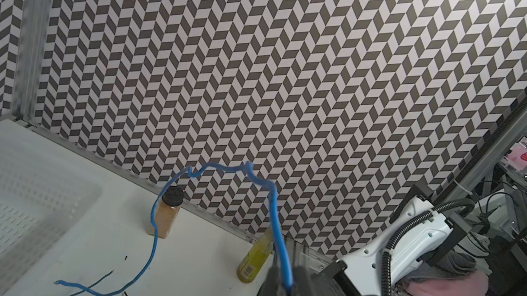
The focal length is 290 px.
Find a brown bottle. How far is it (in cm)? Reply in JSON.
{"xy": [169, 203], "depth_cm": 58.2}
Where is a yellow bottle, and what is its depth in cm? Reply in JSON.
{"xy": [253, 260], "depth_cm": 60.3}
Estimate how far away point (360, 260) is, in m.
0.345
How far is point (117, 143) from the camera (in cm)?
76.0
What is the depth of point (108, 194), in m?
0.643
